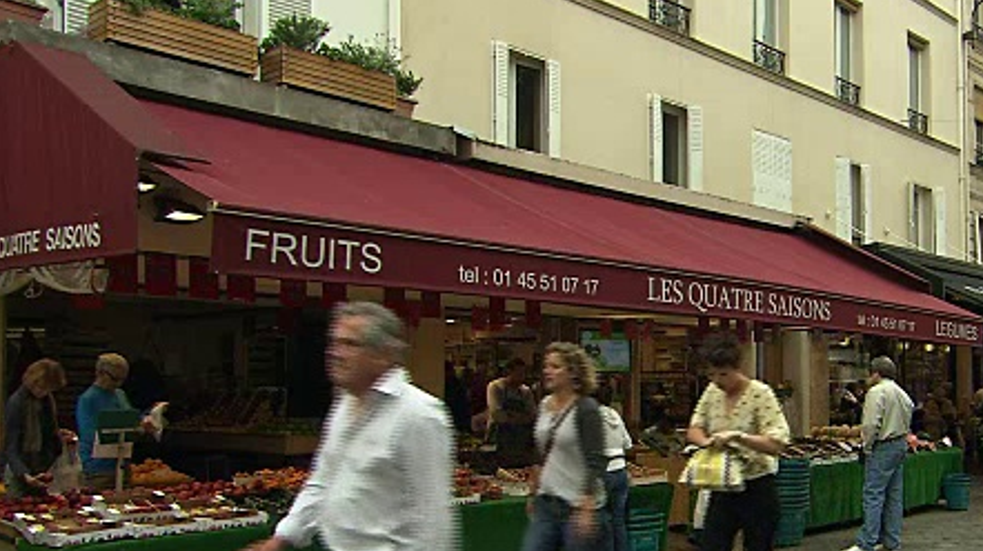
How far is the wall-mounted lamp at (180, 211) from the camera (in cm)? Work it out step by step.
Edge pixels: (155, 209), (205, 214)
Physical size ≈ 33.8 cm
Size in the image = √((205 - 155)² + (214 - 209)²) = 50 px
Focal length ≈ 1100 px
Depth = focal length · physical size / size in the image = 1100 · 33.8 / 50 = 743.6 cm
